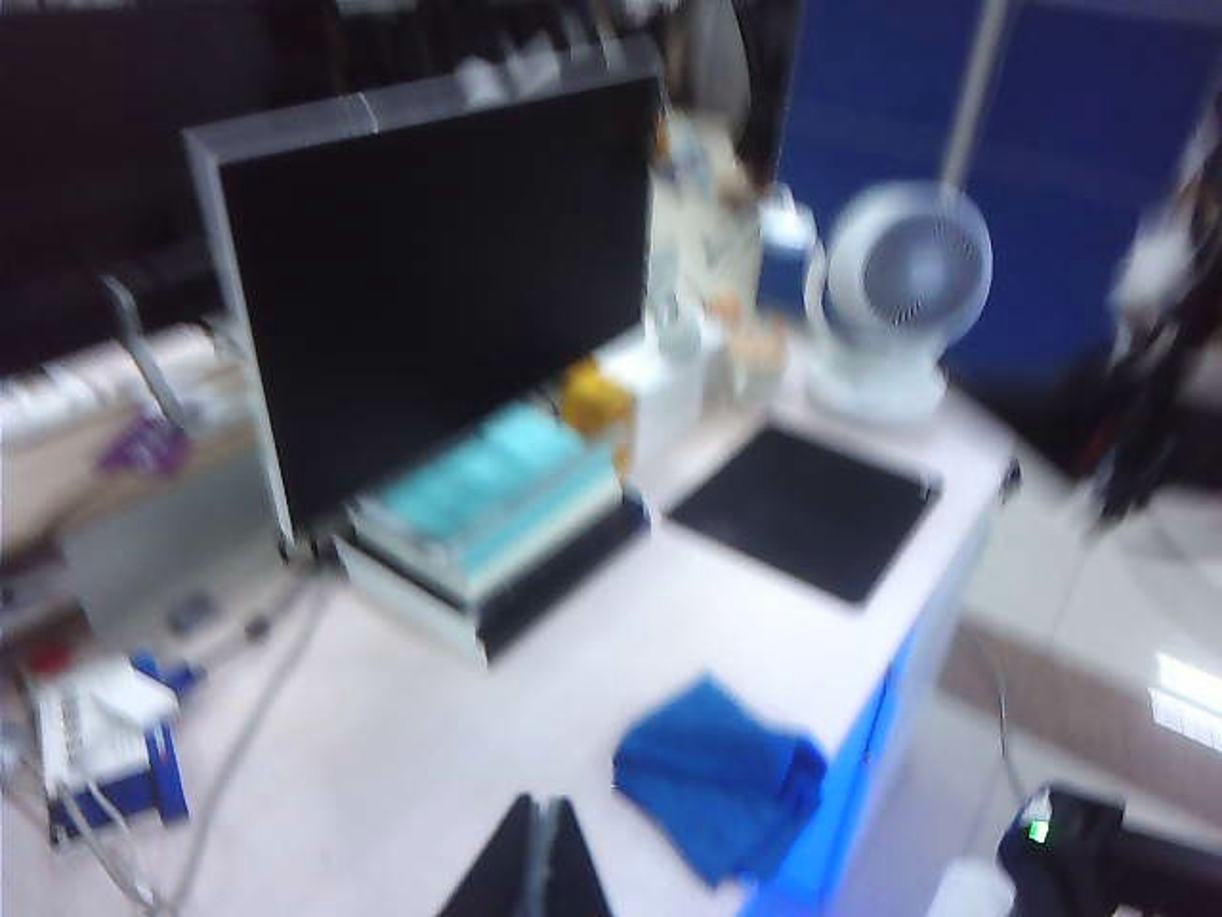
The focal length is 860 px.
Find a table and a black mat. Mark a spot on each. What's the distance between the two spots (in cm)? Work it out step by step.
Table: at (419, 763), depth ~ 77.4 cm
Black mat: at (802, 509), depth ~ 112.4 cm
Gap across the image ~ 46.2 cm
Depth gap = 112.4 - 77.4 = 35.0 cm
Distance = sqrt(gap across the image**2 + depth gap**2) = sqrt(46.2**2 + 35.0**2) = 58.0 cm
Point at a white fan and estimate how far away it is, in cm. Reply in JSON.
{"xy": [898, 289], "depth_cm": 107.6}
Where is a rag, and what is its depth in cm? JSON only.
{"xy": [718, 774], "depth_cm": 75.7}
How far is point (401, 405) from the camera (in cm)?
78.6
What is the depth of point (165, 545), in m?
0.845
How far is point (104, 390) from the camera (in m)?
1.020
